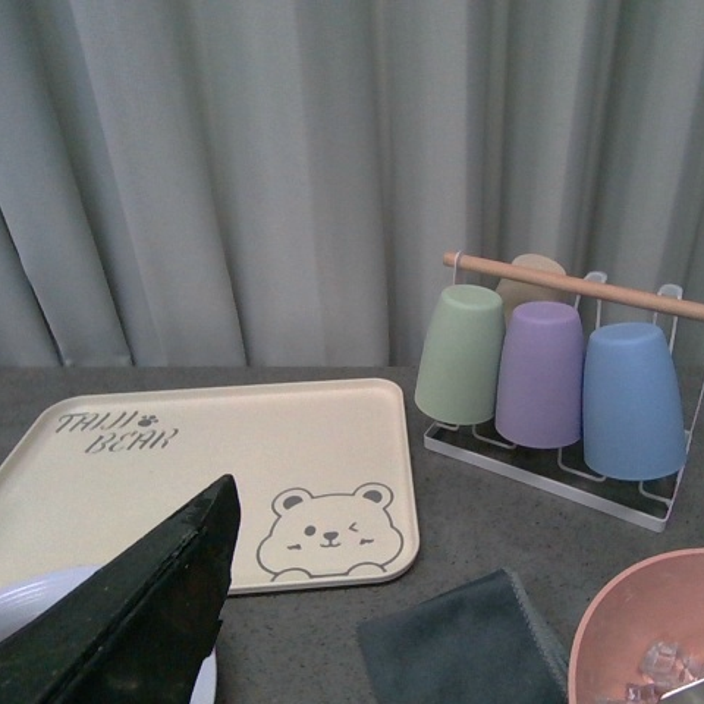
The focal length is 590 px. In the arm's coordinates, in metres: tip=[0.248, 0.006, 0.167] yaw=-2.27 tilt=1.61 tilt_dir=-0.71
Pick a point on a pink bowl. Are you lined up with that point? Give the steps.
Pink bowl: pixel (669, 629)
Going straight down, the gripper lands: below the picture
Error right in the picture: about 0.134 m
Error up in the picture: about 0.152 m
Picture right, in the arm's axes = (cos(yaw), sin(yaw)) = (cos(-2.27), sin(-2.27)) = (-0.644, -0.765)
Picture up, in the arm's axes = (-sin(yaw), cos(yaw)) = (0.765, -0.644)
Move = error right * picture right + error up * picture up = 0.134 * (-0.644, -0.765) + 0.152 * (0.765, -0.644) = (0.030, -0.200) m
New position = tip + move = (0.248, 0.006) + (0.030, -0.200) = (0.278, -0.194) m
Distance to move = sqrt(0.030^2 + (-0.200)^2) = 0.202 m
Lined up (within 0.02 m)? 0.202 >= 0.02, so no
